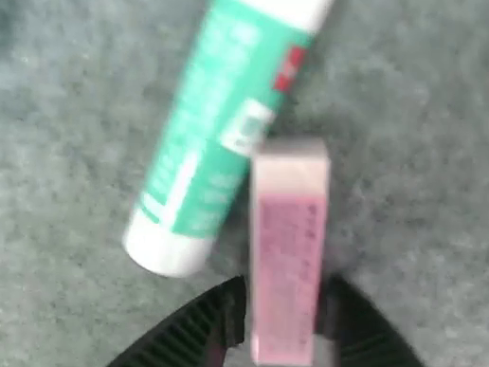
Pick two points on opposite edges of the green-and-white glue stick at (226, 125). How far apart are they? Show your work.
Actual size ~ 2.1 cm
Endpoints: (174, 99), (260, 142)
Size in the image = sqrt((260 - 174)**2 + (142 - 99)**2) = 96 px
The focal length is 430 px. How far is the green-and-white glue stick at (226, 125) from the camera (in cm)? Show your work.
Depth = focal length * actual size / size in the image = 430 * 2.1 / 96 = 9.4 cm
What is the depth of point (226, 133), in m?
0.092
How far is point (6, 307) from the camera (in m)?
0.136
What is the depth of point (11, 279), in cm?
12.9
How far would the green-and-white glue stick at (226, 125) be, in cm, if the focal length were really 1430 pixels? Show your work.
Depth = focal length * actual size / size in the image = 1430 * 2.1 / 96 = 31.3 cm
